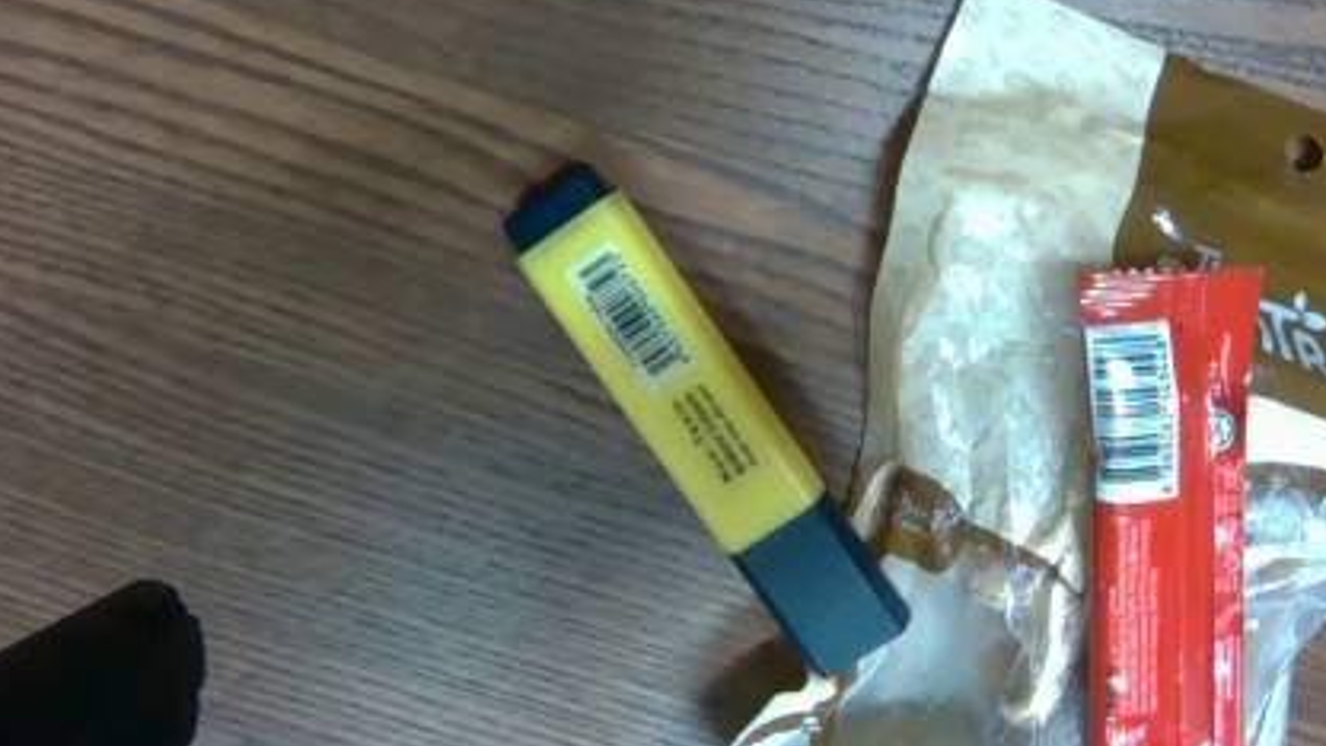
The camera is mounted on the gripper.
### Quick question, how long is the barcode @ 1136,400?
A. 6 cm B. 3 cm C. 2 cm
B.

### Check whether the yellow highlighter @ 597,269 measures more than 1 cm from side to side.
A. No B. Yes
B.

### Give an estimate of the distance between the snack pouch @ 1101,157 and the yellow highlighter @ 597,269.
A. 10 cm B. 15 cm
A.

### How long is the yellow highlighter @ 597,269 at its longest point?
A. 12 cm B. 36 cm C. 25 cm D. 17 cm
A.

